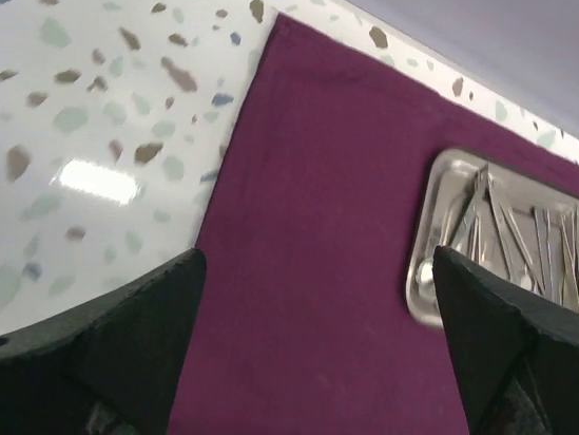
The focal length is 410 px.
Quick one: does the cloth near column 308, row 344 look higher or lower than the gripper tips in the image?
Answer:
Lower.
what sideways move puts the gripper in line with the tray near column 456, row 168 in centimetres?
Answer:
11.8 cm right.
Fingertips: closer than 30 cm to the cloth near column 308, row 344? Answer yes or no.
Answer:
Yes.
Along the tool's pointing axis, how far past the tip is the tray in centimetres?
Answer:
Approximately 19.3 cm.
